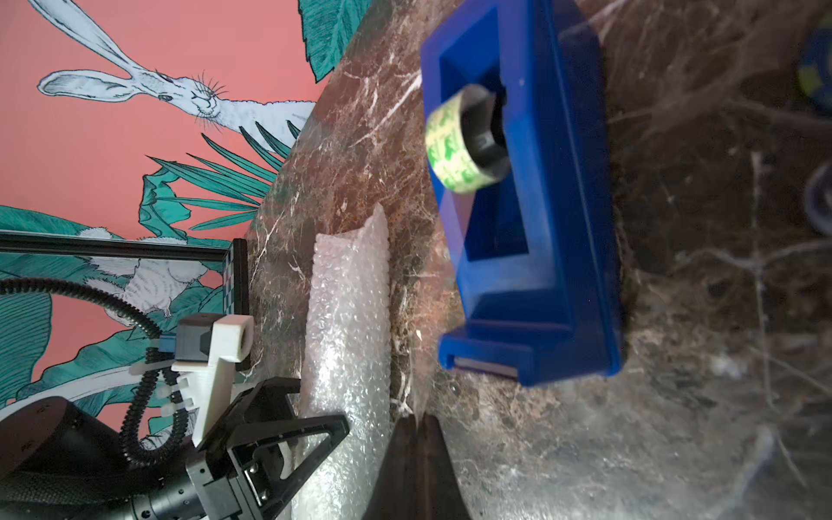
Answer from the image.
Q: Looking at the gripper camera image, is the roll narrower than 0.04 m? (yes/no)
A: Yes
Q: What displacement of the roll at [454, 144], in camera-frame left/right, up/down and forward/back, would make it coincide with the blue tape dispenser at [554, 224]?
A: Right: 0.034 m, down: 0.029 m and back: 0.006 m
